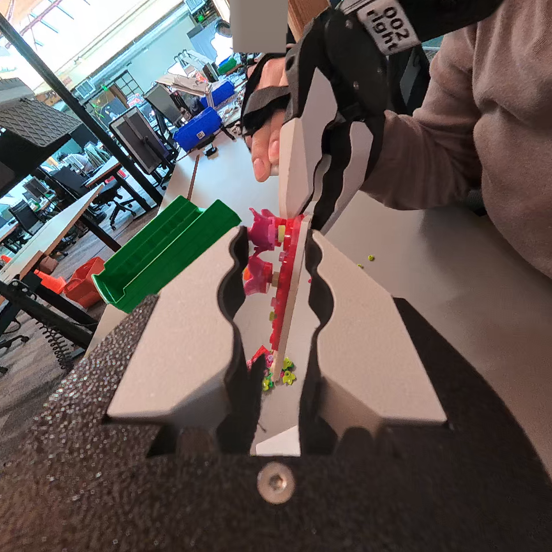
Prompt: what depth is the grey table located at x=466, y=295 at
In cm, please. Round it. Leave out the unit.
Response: 34

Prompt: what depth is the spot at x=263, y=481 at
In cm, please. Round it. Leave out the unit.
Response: 5

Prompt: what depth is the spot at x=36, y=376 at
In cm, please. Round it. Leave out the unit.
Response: 261

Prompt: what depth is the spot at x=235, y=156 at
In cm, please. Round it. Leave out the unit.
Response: 121

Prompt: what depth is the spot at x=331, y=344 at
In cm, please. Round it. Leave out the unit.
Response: 8

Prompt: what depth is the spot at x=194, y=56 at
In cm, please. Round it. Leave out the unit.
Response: 421

